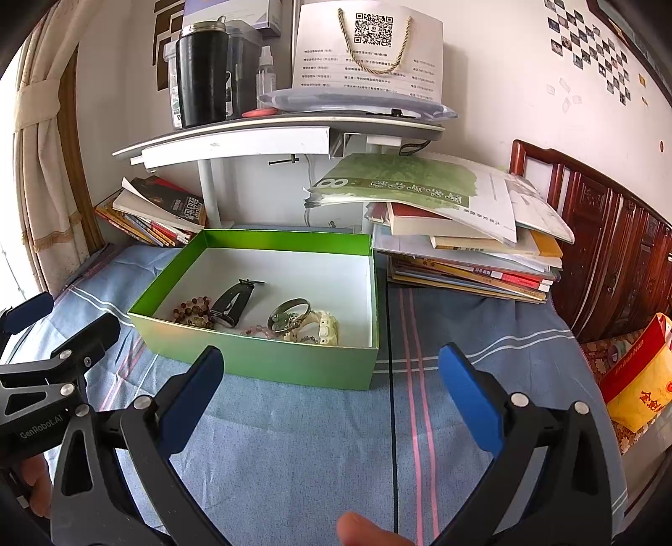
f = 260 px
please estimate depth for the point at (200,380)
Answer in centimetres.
8.1 centimetres.

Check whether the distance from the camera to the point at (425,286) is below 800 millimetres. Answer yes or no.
Yes.

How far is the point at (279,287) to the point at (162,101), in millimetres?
556 millimetres.

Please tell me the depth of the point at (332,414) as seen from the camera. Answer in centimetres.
22.6 centimetres.

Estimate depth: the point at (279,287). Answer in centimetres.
38.3 centimetres.

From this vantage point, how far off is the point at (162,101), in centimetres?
42.2 centimetres.

